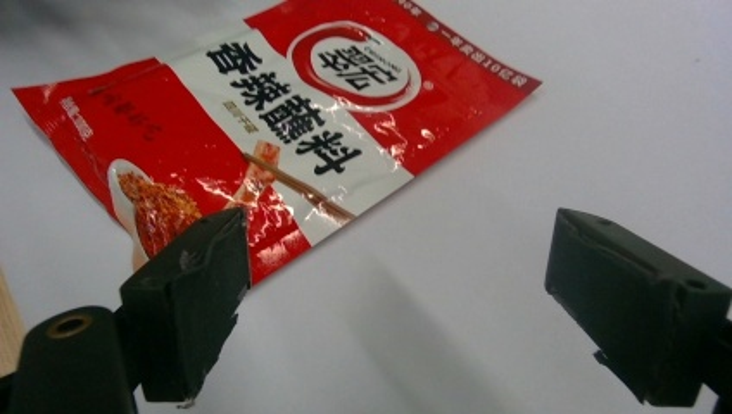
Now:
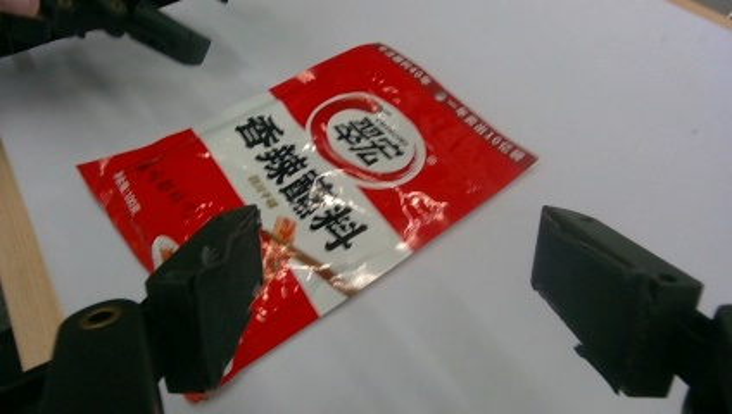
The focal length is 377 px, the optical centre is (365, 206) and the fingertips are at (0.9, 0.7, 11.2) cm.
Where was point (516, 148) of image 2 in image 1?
[517, 75]
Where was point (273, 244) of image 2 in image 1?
[254, 167]
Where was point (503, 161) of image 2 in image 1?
[504, 86]
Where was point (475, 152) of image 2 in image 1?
[474, 78]
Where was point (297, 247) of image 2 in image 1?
[282, 171]
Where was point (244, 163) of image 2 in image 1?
[217, 88]
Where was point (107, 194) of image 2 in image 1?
[53, 119]
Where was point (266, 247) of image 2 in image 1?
[246, 170]
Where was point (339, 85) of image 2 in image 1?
[322, 15]
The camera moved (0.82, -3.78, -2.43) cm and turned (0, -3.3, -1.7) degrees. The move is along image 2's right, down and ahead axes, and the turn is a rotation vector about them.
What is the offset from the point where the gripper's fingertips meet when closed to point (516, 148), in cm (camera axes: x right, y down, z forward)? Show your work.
Same point in image 1: (517, 75)
Lens distortion: small
Corrected for the turn = (517, 75) rotated by (0, 3.3, 1.7) degrees = (547, 77)
Shift in y = 77 - 148 = -71 px
Pixels from centre = 77 - 206 = -129 px
Depth = (focal length * move down - pixels from centre * move ahead) / shift = (377 * (-3.78) - (-129) * (-2.43)) / (-71) = (-1425.06 - 313.47) / (-71) = -1738.53 / (-71) = 24.5 cm
Right of the camera = (x - centre x) * depth / focal length = (516 - 365) * 24.5 / 377 = 9.8 cm
Down from the camera = (y - centre y) * depth / focal length = (148 - 206) * 24.5 / 377 = -3.8 cm
Offset = (right, down, depth) - fingertips = (9.8, -3.8, 24.5) - (0.9, 0.7, 11.2) = (8.9, -4.5, 13.3) cm
Between the fingers? no
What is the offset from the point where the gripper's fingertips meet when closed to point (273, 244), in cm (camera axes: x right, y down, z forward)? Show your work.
Same point in image 1: (254, 167)
Lens distortion: small
Corrected for the turn = (254, 167) rotated by (0, 3.3, 1.7) degrees = (278, 165)
Shift in y = 165 - 244 = -79 px
Pixels from centre = 165 - 206 = -41 px
Depth = (focal length * move down - pixels from centre * move ahead) / shift = (377 * (-3.78) - (-41) * (-2.43)) / (-79) = (-1425.06 - 99.63) / (-79) = -1524.69 / (-79) = 19.3 cm
Right of the camera = (x - centre x) * depth / focal length = (273 - 365) * 19.3 / 377 = -4.7 cm
Down from the camera = (y - centre y) * depth / focal length = (244 - 206) * 19.3 / 377 = 1.9 cm
Offset = (right, down, depth) - fingertips = (-4.7, 1.9, 19.3) - (0.9, 0.7, 11.2) = (-5.6, 1.2, 8.1) cm
Between the fingers? no
